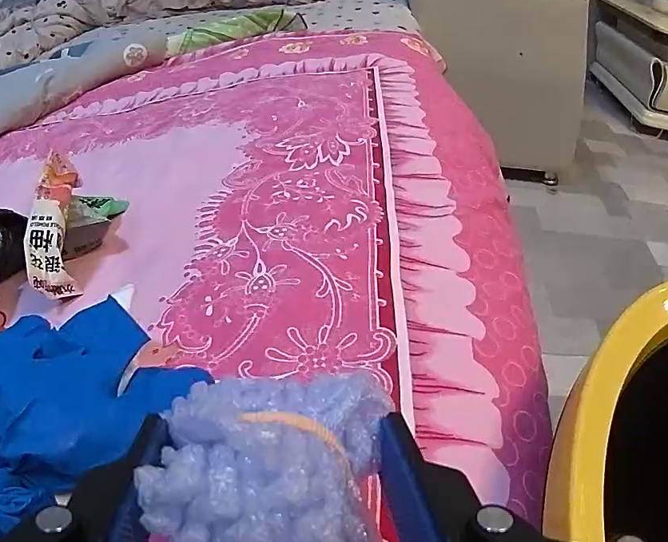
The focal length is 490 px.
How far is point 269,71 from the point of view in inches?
22.86

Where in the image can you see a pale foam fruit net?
[264, 499]

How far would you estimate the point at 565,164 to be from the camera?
1.273 meters

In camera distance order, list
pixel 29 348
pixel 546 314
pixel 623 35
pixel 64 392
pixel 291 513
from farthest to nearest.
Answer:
pixel 623 35, pixel 546 314, pixel 29 348, pixel 64 392, pixel 291 513

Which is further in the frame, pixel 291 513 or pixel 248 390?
pixel 248 390

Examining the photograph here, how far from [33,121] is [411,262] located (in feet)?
2.115

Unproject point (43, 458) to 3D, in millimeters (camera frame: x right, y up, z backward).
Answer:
(-90, -59, -126)

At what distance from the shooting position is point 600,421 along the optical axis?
0.517 ft

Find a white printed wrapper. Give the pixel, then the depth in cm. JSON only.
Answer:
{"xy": [45, 251], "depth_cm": 26.8}

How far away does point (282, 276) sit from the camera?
26.7 cm

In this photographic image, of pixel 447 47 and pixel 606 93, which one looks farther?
pixel 606 93

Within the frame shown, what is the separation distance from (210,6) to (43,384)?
1608mm

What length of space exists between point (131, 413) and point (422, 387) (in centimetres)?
12.1

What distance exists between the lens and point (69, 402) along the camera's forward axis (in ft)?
0.466

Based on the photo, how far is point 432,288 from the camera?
26.4 centimetres

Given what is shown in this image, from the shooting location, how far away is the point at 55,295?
10.47 inches

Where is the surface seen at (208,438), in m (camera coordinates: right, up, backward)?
(-0.027, -0.036, -0.098)

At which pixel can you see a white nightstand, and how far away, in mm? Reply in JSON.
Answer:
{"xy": [504, 36], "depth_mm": 1067}

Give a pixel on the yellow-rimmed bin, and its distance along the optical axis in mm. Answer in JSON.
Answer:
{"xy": [584, 419], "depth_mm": 157}

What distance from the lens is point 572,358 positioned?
85.5 centimetres

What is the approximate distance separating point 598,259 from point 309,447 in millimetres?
1171
